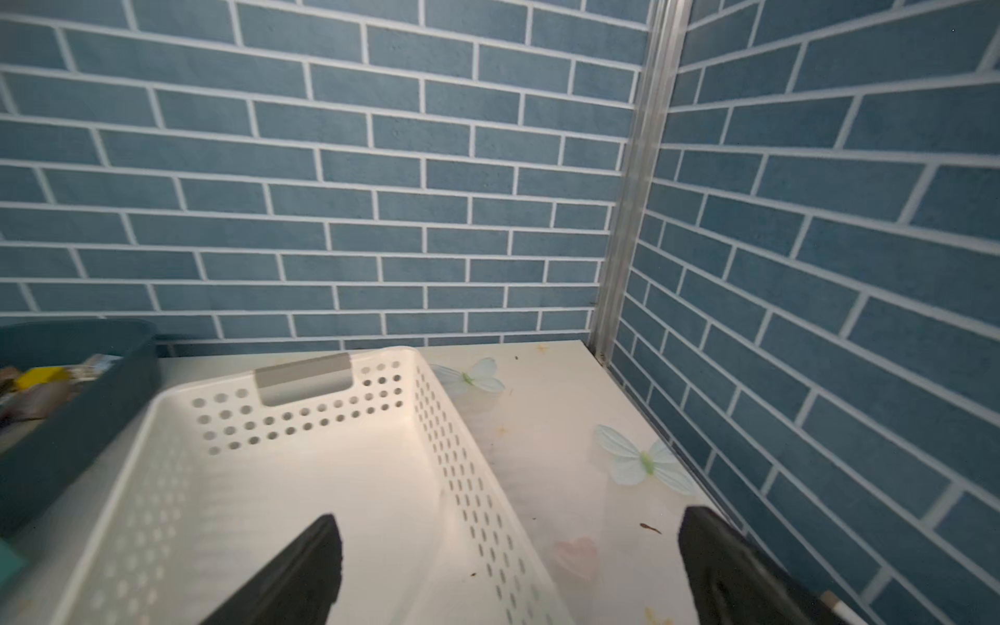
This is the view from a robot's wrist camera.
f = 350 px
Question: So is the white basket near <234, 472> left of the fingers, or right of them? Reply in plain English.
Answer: The white basket near <234, 472> is positioned to the gripper's left.

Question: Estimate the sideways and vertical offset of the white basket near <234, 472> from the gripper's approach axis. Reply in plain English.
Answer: The alignment correction needed for the white basket near <234, 472> in gripper coordinates is 0.255 m to the left and 0.174 m down.

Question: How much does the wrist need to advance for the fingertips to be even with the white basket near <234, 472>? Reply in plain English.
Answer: Only counting the approach direction, the white basket near <234, 472> is forward of the fingertip plane by 0.171 m.

